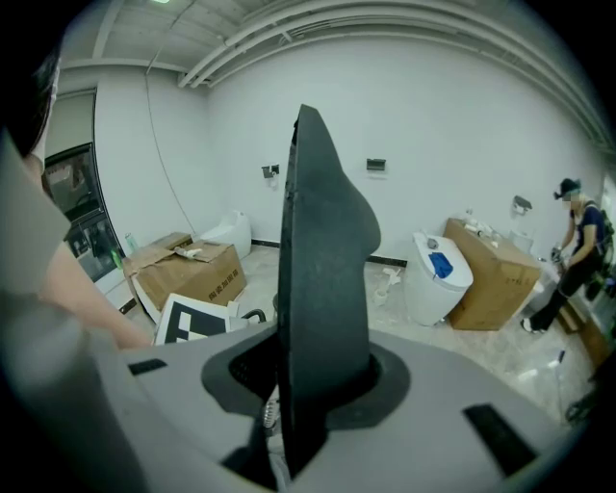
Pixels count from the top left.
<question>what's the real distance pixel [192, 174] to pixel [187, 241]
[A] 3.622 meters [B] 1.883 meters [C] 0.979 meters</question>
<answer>C</answer>
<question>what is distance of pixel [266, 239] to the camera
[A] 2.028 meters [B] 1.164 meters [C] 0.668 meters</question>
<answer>A</answer>
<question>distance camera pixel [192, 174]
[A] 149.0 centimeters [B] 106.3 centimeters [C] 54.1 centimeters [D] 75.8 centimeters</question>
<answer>A</answer>
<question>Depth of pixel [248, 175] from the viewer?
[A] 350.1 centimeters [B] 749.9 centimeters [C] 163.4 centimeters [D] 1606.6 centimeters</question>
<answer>C</answer>
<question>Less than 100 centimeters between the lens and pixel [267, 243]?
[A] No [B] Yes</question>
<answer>A</answer>
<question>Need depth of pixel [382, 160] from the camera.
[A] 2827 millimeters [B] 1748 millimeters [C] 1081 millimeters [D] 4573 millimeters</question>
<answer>C</answer>
